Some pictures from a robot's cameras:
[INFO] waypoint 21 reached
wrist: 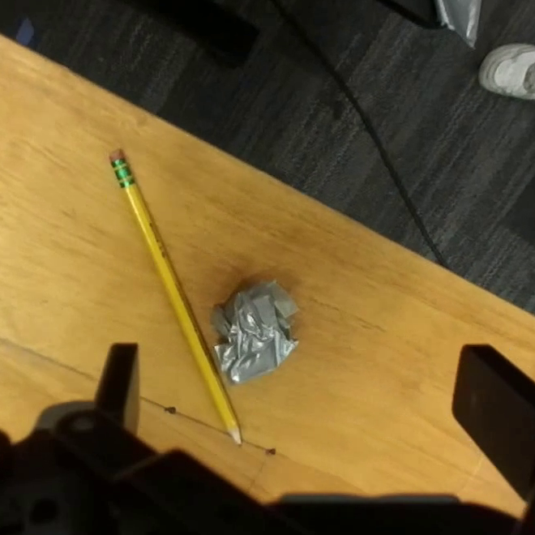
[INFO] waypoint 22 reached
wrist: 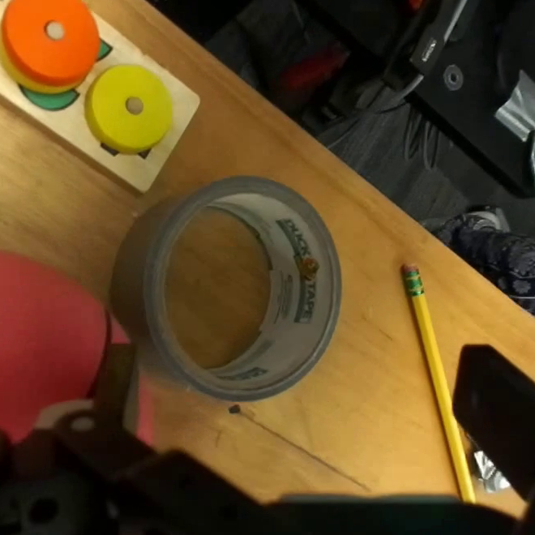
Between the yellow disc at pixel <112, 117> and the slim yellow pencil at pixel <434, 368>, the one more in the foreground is the yellow disc.
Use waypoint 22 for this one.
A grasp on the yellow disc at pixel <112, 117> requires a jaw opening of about 3.6 centimeters.
